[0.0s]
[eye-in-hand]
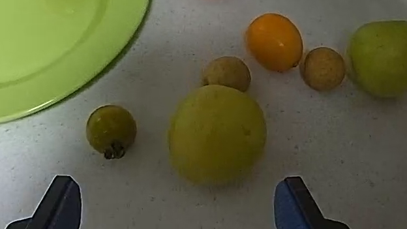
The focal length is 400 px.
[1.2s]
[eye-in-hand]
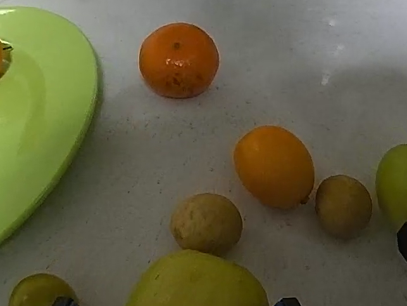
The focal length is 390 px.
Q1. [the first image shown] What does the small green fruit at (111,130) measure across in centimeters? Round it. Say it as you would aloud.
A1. three centimetres

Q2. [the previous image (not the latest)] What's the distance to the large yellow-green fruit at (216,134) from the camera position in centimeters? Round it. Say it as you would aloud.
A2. eighteen centimetres

